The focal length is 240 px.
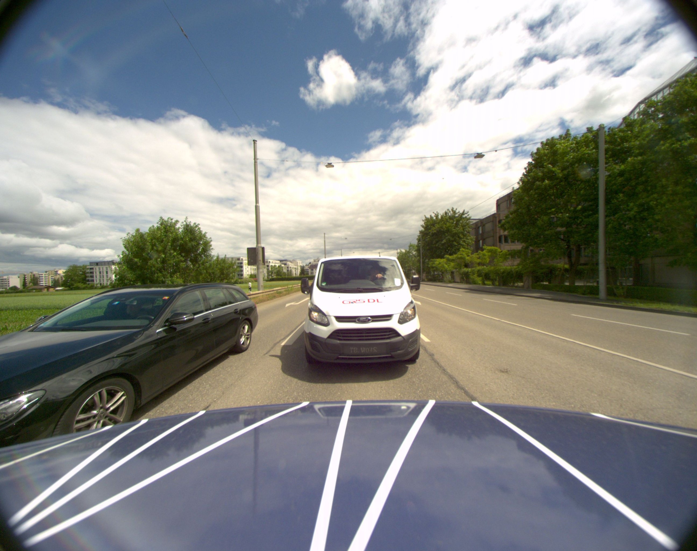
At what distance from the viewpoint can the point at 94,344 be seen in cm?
280

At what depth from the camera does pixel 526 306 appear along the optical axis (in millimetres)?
12376

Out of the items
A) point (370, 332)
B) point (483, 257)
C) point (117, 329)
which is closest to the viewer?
point (370, 332)

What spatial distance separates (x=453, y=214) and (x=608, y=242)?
116 ft

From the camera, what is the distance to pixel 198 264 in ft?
30.2

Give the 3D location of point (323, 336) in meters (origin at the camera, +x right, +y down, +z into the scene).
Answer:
(-0.40, 0.86, 3.63)

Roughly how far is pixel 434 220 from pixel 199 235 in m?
46.3

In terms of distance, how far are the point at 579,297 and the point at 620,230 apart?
13.9ft

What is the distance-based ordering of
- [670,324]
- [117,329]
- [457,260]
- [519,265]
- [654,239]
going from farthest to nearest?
[457,260] > [519,265] > [654,239] > [670,324] > [117,329]

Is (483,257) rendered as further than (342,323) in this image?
Yes

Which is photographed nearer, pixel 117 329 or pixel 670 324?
pixel 117 329

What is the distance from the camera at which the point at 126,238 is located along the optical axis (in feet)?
27.6

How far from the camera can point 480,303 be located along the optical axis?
44.5ft

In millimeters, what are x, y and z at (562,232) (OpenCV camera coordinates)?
(15491, -3308, 17828)

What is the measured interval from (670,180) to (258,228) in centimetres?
2188

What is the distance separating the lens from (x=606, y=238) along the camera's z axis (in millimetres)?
14573

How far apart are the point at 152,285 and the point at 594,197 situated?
24931 mm

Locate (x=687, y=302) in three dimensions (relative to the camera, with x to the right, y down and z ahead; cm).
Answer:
(1766, 127, 1279)

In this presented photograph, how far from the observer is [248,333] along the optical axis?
17.8 feet

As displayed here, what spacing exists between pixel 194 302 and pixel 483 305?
12894mm

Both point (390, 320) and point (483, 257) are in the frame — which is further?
point (483, 257)

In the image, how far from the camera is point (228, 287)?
12099 millimetres

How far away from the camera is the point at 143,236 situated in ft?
26.9
